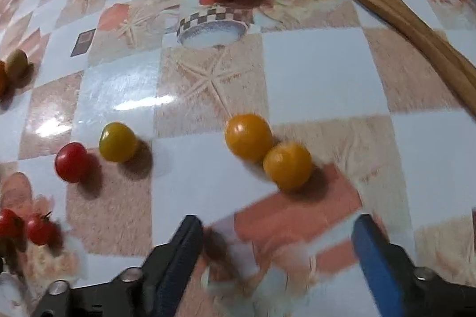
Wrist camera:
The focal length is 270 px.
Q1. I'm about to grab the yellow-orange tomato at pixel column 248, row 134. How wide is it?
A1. around 23 mm

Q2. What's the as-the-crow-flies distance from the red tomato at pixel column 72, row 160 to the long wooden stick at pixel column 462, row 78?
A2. around 234 mm

